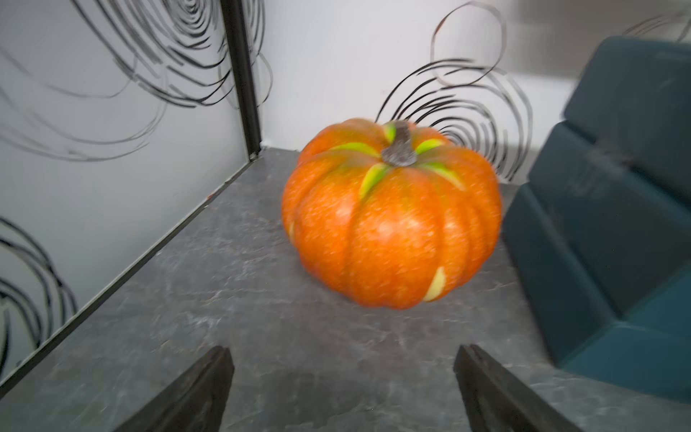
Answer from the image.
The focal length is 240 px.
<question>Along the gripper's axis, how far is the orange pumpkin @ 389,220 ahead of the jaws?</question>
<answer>Roughly 9.9 cm ahead of the tips.</answer>
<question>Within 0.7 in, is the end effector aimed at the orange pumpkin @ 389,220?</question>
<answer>no</answer>
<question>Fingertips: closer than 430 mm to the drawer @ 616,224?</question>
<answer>yes</answer>
